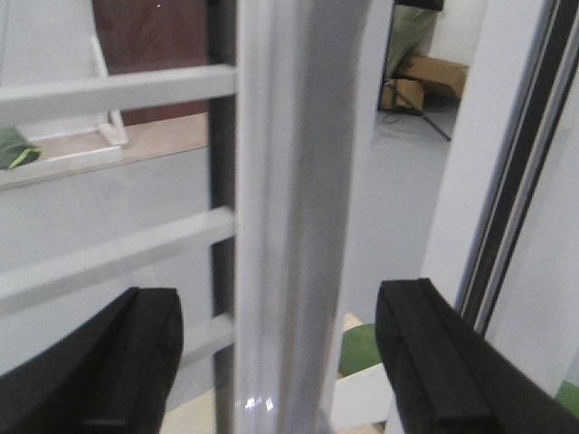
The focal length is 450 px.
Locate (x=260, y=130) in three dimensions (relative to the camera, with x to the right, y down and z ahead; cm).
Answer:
(-1.2, -3.5, 23.9)

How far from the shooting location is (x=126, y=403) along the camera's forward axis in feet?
0.257

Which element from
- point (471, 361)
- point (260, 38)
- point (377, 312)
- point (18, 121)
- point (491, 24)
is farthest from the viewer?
point (491, 24)

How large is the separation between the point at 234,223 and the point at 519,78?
9.96 inches

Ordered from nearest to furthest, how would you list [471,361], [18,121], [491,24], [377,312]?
[471,361] → [377,312] → [18,121] → [491,24]

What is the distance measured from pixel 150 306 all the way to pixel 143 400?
25 mm

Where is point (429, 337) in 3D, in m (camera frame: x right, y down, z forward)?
(0.029, 0.028, 0.091)

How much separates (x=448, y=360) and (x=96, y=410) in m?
0.063

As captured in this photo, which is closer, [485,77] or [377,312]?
[377,312]

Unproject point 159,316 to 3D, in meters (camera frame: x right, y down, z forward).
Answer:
(-0.028, 0.027, 0.102)

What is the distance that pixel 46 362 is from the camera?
8.0cm

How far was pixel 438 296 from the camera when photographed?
4.18 inches

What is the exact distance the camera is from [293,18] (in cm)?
22.0

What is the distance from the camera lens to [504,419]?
0.068m

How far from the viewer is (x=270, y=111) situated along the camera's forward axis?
0.779 ft

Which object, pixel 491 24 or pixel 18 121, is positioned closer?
pixel 18 121

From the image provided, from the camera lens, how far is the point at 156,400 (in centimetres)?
9.2

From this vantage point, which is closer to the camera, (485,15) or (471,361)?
(471,361)

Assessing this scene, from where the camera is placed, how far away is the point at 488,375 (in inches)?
3.11

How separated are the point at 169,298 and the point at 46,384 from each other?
0.038 m

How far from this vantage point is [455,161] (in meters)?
0.418

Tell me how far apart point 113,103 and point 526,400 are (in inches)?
6.76

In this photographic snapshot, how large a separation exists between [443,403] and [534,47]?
333mm
